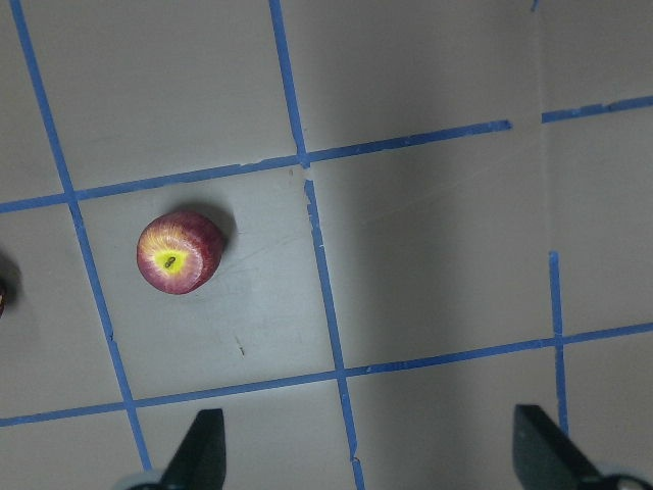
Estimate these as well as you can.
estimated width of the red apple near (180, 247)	3 in
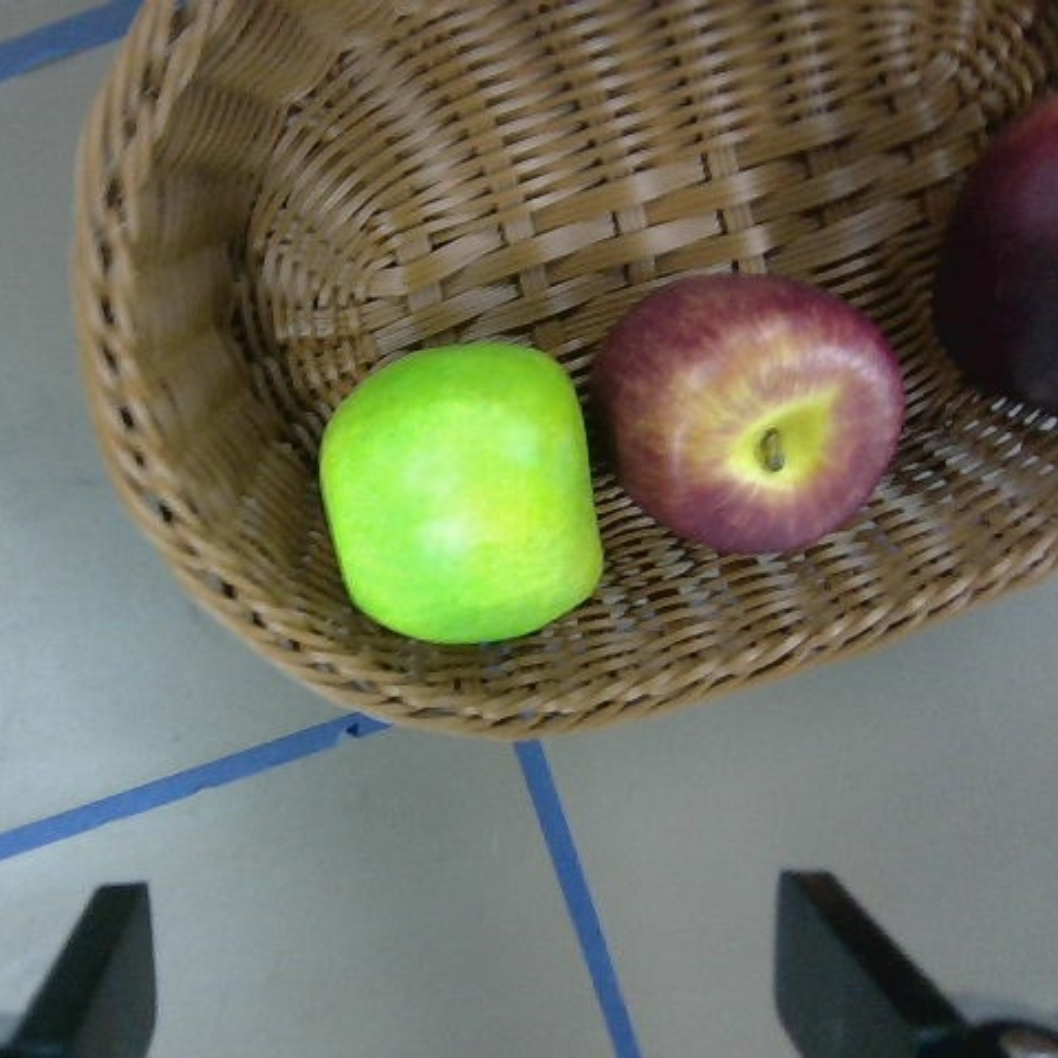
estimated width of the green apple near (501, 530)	3 in
